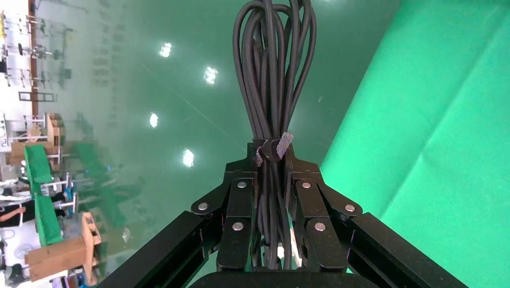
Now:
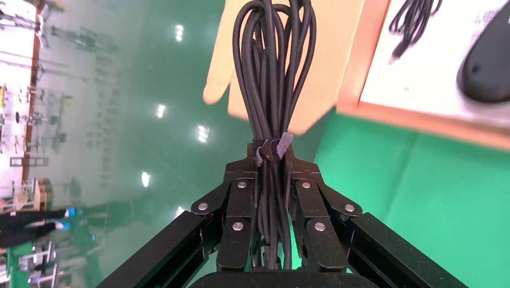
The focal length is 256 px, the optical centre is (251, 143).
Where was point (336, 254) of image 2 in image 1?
on the gripper
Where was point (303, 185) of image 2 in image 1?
on the gripper
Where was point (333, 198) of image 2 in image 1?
on the gripper
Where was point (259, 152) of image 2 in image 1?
on the gripper
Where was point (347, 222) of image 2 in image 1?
on the gripper
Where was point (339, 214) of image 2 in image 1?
on the gripper
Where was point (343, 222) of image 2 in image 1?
on the gripper
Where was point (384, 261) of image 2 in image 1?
on the gripper
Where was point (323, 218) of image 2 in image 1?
on the gripper
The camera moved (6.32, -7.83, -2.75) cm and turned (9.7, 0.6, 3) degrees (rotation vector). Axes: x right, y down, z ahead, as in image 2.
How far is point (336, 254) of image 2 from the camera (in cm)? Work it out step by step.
Match in image 1: it moves with the camera, so can't triangulate
Depth ≈ 8.0 cm
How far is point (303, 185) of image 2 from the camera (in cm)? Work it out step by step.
Match in image 1: it moves with the camera, so can't triangulate
Depth ≈ 11.9 cm
